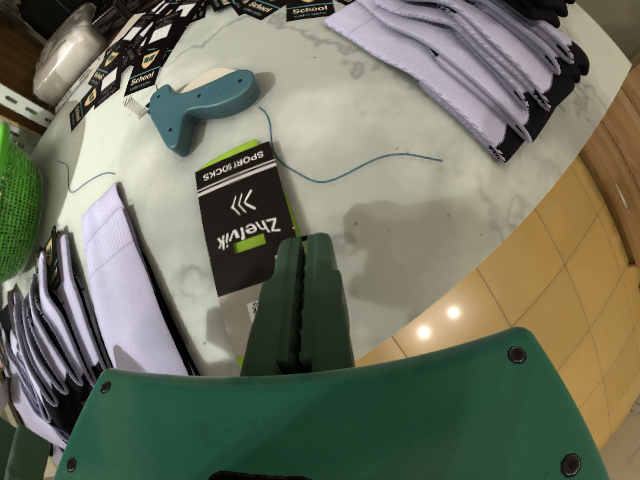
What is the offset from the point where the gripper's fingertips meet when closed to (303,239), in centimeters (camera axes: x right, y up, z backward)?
(-0.3, -0.1, 1.1)

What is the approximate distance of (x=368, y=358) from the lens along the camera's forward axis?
0.862 m

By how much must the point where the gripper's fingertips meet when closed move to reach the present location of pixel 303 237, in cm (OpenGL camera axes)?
(-0.3, 0.0, 1.1)

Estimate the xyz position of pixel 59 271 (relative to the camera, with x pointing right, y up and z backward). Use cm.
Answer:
(-27.7, -3.3, -18.2)

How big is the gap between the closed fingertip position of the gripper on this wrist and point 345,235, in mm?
38

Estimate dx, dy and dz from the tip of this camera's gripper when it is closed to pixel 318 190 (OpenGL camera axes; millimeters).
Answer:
(5, 33, -36)

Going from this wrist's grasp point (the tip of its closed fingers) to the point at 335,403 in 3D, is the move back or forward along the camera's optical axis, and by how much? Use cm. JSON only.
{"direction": "back", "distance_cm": 10.7}

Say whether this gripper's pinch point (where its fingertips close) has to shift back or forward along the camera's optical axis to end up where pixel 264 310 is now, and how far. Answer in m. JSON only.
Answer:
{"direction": "back", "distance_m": 0.063}

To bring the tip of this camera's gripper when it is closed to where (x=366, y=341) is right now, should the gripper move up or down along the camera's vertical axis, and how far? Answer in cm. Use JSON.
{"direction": "down", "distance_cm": 7.0}

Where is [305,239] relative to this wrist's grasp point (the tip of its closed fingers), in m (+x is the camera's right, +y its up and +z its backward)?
(-0.002, -0.001, 0.011)

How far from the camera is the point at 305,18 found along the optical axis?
0.206 metres

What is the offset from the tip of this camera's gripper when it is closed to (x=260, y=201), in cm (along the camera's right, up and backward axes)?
(-3.5, 2.4, -2.8)

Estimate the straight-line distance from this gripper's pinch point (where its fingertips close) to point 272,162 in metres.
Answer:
0.068

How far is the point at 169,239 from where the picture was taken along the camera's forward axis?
7.50 inches

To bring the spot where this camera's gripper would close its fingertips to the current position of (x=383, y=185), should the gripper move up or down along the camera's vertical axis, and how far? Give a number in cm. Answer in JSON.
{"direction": "up", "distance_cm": 3.6}

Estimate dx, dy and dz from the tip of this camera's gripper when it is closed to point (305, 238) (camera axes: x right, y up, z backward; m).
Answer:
(-0.002, -0.001, 0.011)

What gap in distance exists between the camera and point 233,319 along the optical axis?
0.163 m
